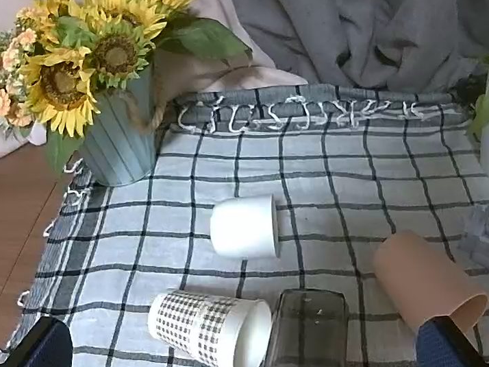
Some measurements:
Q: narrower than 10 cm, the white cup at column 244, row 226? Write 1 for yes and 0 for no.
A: 1
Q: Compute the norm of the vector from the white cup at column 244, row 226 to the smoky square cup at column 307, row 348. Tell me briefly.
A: roughly 13.5 cm
